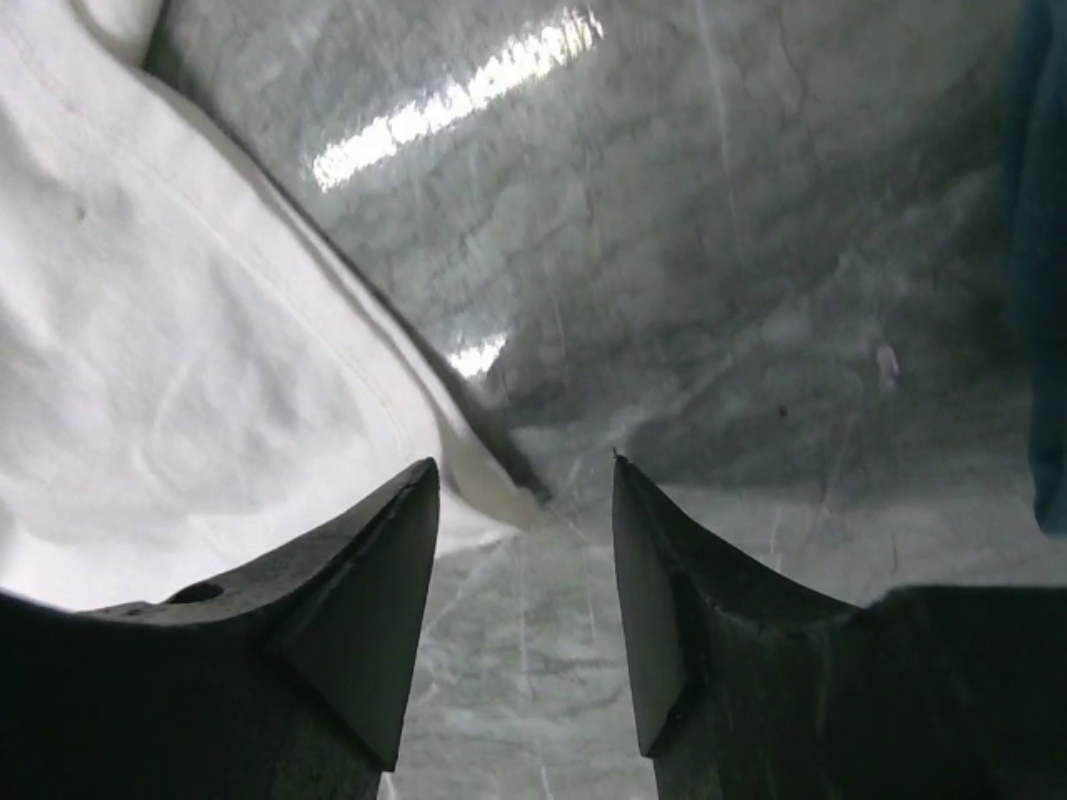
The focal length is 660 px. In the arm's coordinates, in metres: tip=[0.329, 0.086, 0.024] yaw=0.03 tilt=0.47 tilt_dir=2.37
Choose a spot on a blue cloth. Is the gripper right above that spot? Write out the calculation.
Blue cloth: pixel (1036, 159)
Going straight down, the gripper lands at: (541, 450)
Gap right in the picture ≈ 0.078 m
Gap up in the picture ≈ 0.074 m
Picture right, in the arm's axes = (cos(yaw), sin(yaw)) = (cos(0.03), sin(0.03)) = (1.000, 0.030)
Picture up, in the arm's axes = (-sin(yaw), cos(yaw)) = (-0.030, 1.000)
Move = gap right · picture right + gap up · picture up = 0.078 · (1.000, 0.030) + 0.074 · (-0.030, 1.000) = (0.076, 0.076) m
New position = tip + move = (0.329, 0.086) + (0.076, 0.076) = (0.405, 0.162) m
Distance to move = √(0.076² + 0.076²) = 0.107 m
Lined up (within 0.02 m)? 0.107 ≥ 0.02, so no
